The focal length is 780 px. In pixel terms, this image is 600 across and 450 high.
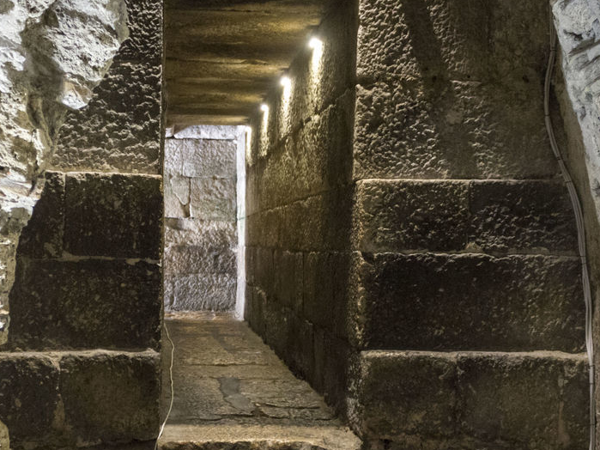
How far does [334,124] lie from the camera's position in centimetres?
364

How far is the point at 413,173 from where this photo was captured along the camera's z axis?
3.19 m

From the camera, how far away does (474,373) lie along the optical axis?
3.13 metres

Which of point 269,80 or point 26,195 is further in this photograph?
point 269,80

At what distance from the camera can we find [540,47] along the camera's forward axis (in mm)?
3235

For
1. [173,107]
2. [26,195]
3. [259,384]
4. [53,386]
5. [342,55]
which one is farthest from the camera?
[173,107]

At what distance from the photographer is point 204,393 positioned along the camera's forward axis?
12.6ft

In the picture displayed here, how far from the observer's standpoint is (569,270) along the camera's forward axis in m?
3.14

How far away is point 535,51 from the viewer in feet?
10.6

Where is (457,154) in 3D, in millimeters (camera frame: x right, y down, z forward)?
(625, -279, 3194)

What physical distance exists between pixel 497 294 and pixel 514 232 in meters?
0.26

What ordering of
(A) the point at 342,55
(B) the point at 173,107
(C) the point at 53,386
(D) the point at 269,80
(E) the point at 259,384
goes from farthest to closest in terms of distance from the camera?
(B) the point at 173,107 > (D) the point at 269,80 > (E) the point at 259,384 > (A) the point at 342,55 > (C) the point at 53,386

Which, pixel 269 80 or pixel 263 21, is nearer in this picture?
pixel 263 21

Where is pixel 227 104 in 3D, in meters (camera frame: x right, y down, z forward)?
(-0.58, -0.96, 6.28)

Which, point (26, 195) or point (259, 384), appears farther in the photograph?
point (259, 384)

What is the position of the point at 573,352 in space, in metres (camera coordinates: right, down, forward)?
(1.08, 0.51, 3.15)

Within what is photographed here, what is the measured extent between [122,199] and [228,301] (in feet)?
16.0

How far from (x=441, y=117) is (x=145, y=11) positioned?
1.24 meters

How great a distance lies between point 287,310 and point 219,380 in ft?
2.69

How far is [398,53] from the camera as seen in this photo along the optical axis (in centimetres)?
321

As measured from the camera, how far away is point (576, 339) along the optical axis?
10.3 feet

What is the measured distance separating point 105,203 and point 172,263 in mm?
4854

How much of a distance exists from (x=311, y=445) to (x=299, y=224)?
1.67 meters
